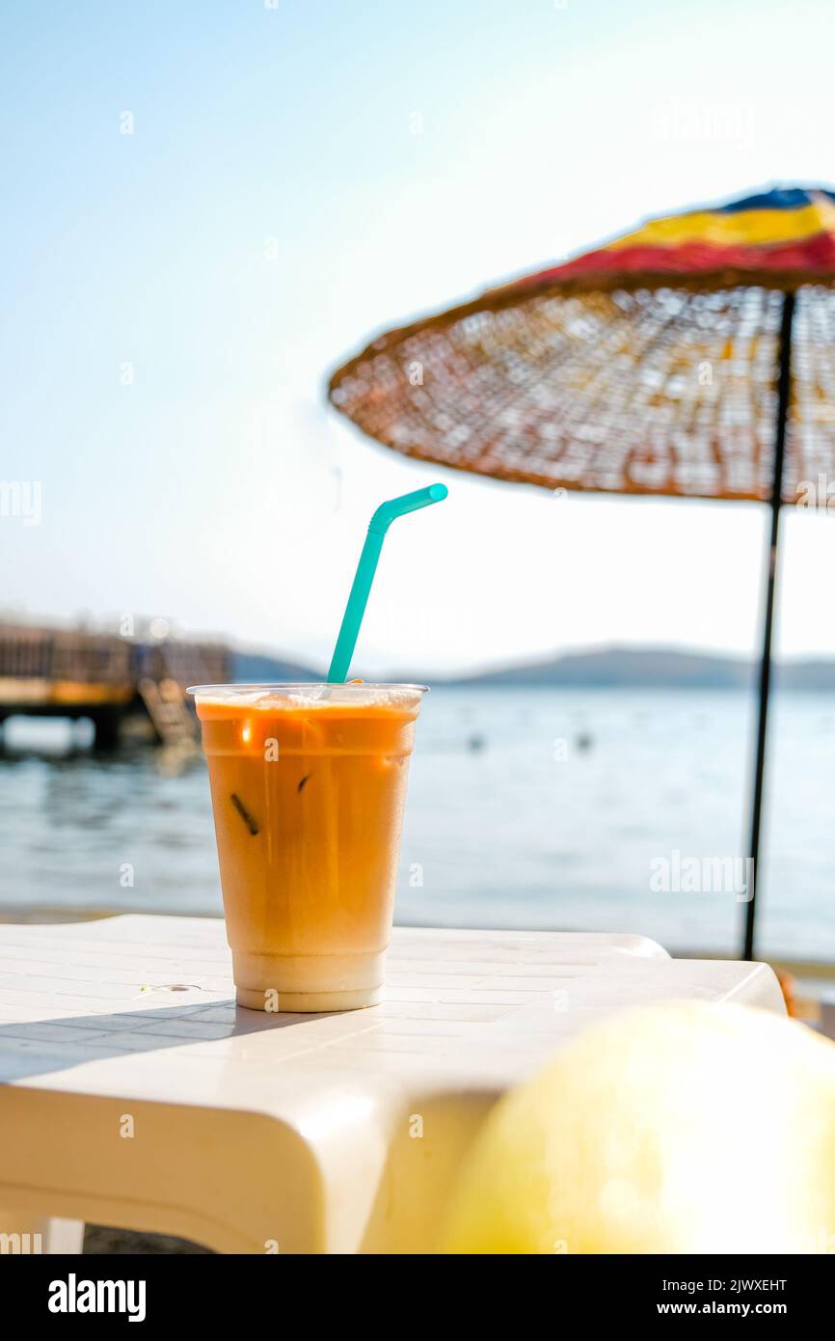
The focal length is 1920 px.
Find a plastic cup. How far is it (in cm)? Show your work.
Pixel: (308, 834)
Edges: (308, 684), (308, 1008)
Apparent size = 1008 - 684 = 324 px
Actual size ≈ 11.7 cm
Distance from the camera = focal length * actual size / apparent size = 1920 * 11.7 / 324 = 69.3 cm
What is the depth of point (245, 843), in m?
0.697
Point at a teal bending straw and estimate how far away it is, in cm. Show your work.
Pixel: (370, 570)
Edges: (327, 681), (416, 490)
Apparent size = sqrt((416 - 327)^2 + (681 - 490)^2) = 211 px
Actual size ≈ 7.7 cm
Distance from the camera = focal length * actual size / apparent size = 1920 * 7.7 / 211 = 70.1 cm
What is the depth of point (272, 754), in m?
0.690
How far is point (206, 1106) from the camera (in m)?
0.585
